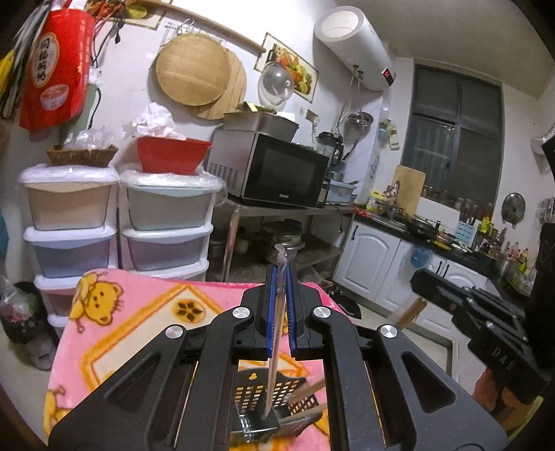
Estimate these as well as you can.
### Give a pixel on a dark perforated utensil basket, and its distance along the optical axis in centimetres. Write "none" for anything that's not in the picture.
x=257, y=392, 24.4 centimetres

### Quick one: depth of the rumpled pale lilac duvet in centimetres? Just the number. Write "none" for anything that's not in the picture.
none

### Give the pixel coordinates of a pink cartoon blanket. Write "none" for anything that's not in the picture.
x=139, y=312

### Need depth of the spot at x=254, y=114 from the camera. [centimetres] Just the number.
77.4

### Depth comparison between the spot at x=358, y=194 and the microwave: which is farther? Write "none" for anything that's not in the picture.
spot at x=358, y=194

